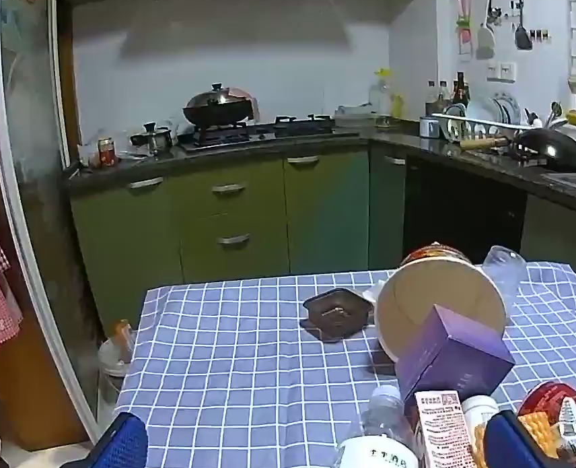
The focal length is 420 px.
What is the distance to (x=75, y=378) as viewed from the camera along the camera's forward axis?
1075 millimetres

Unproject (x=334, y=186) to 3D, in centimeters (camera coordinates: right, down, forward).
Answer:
(19.7, -20.7, 176.7)

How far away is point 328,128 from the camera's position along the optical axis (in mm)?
1860

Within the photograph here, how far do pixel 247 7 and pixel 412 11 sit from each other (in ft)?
2.800

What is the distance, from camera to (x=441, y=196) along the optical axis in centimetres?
136.7

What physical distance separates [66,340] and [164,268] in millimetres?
577

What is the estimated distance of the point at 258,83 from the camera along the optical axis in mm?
2031

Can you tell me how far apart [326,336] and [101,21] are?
6.424 ft

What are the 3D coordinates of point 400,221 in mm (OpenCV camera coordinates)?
(447, -58, 1629)

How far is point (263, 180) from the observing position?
1.664 m

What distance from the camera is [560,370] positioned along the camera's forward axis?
1.233 feet

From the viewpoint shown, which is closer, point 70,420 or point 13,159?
point 13,159

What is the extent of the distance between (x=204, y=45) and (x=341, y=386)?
6.298 ft

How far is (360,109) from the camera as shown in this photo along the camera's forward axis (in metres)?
2.168

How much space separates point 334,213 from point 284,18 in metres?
1.089

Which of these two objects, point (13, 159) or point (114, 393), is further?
point (114, 393)

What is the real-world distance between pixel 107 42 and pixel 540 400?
213.6 centimetres

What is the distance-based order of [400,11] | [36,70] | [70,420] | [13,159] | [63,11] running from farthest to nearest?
1. [400,11]
2. [63,11]
3. [36,70]
4. [70,420]
5. [13,159]

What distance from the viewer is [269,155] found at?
1640 mm

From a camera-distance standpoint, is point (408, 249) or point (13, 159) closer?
point (13, 159)

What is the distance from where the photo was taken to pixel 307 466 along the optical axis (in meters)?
0.302

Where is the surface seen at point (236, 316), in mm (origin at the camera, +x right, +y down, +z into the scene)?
(-68, 107, 532)

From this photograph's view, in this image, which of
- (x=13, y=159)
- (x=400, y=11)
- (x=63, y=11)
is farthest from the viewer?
(x=400, y=11)
